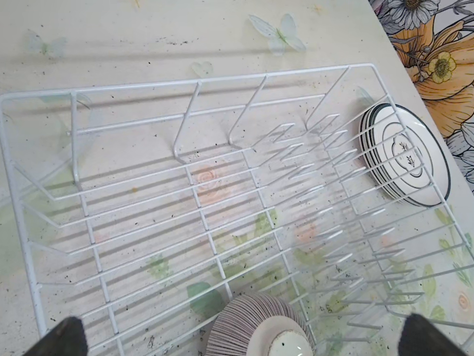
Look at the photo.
Q1. Say left or right: where is the gripper relative to the dish rack at (x=213, y=195) in the picture?
A1. Right

Q2. Picture-wise, is the bowl at (x=261, y=344) up or down from the dish rack at (x=213, y=195)?
A2. Down

Q3. Is the bowl at (x=261, y=344) to the right of the tool center point of the end effector? Yes or no?
A3. Yes

Q4. Determine whether a 20 cm forward translation of the gripper leaves the fingertips short of the point level with the bowl at (x=261, y=344). Yes or no?
A4. No

